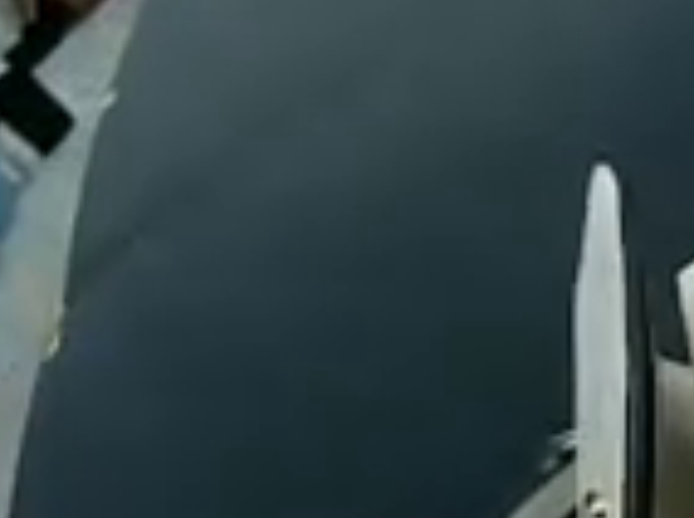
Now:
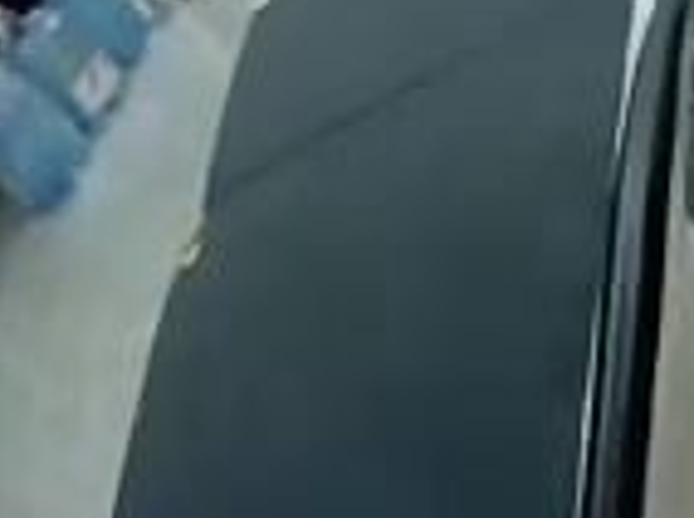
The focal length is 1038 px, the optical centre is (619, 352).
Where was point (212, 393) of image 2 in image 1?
[91, 469]
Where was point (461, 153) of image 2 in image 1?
[319, 187]
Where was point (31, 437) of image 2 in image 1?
out of view
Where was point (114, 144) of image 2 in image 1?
out of view
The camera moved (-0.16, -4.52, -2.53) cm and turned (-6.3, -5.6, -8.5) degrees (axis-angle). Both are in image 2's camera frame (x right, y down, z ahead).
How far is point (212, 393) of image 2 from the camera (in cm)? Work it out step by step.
Match in image 1: (91, 469)
Lens distortion: too large to triangulate
Depth by eye ≈ 45.3 cm
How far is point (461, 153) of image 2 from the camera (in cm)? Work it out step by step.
Match in image 1: (319, 187)
Lens distortion: too large to triangulate
Depth by eye ≈ 46.1 cm
